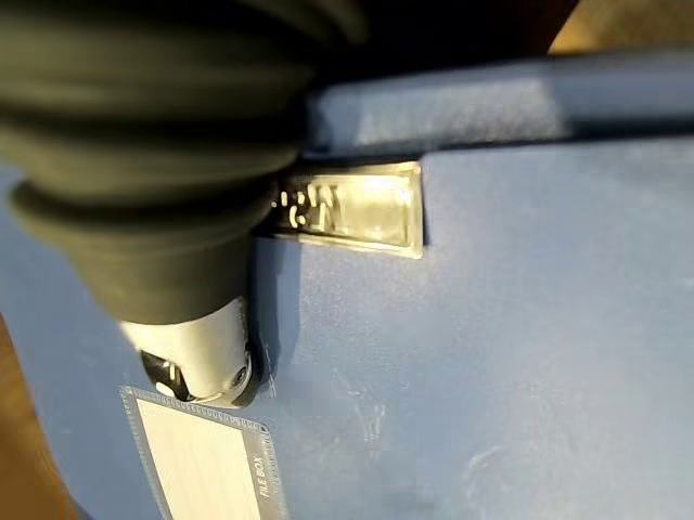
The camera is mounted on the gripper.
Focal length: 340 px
Estimate the camera's range to the point at 453,254. Round it.
Answer: 8 cm
how far the point at 318,99 from the point at 459,327
Round it.
Answer: 6 cm
Camera distance of the point at 363,460? Round it.
Answer: 12 cm
Taking depth into account, what's the distance between the point at 363,460 and the point at 453,254? Round it.
Answer: 8 cm
